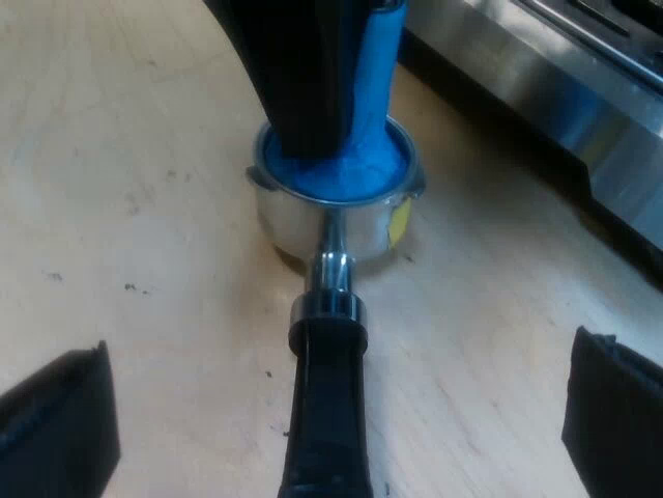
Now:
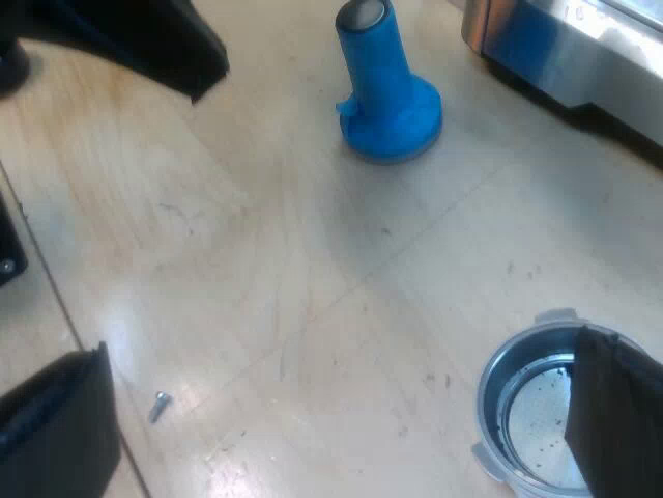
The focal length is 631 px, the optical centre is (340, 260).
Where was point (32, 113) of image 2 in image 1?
out of view
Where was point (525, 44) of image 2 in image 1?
out of view
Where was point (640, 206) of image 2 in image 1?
hidden
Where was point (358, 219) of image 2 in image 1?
[128, 51]
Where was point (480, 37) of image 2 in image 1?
out of view
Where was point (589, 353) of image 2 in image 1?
on the gripper
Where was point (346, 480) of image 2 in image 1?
[64, 244]
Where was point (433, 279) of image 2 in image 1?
[191, 103]
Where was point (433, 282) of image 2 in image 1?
[190, 106]
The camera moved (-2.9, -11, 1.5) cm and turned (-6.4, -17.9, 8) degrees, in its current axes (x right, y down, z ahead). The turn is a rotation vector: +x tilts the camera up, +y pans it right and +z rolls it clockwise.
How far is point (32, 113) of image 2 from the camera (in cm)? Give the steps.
Match in image 1: out of view, so can't triangulate
Estimated depth: about 41.2 cm
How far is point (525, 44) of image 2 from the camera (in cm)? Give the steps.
Match in image 1: out of view, so can't triangulate
Estimated depth: about 28.3 cm
